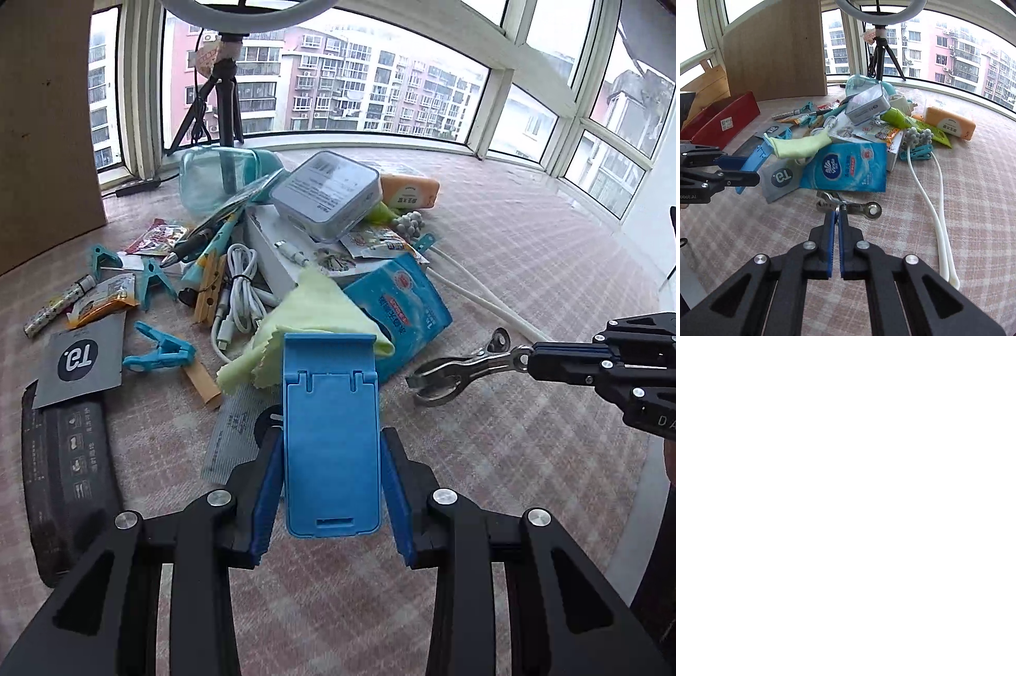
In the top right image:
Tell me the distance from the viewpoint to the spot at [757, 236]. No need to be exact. The spot at [757, 236] appears at a camera distance of 17 cm.
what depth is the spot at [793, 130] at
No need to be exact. The range from the camera to the spot at [793, 130] is 33 cm.
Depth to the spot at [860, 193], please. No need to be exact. The spot at [860, 193] lies at roughly 21 cm from the camera.
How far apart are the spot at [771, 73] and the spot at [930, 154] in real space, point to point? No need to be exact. Between the spot at [771, 73] and the spot at [930, 154], the distance is 57 cm.
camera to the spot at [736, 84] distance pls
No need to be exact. From the viewpoint of this photo, the spot at [736, 84] is 53 cm away.
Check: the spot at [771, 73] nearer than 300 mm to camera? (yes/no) no
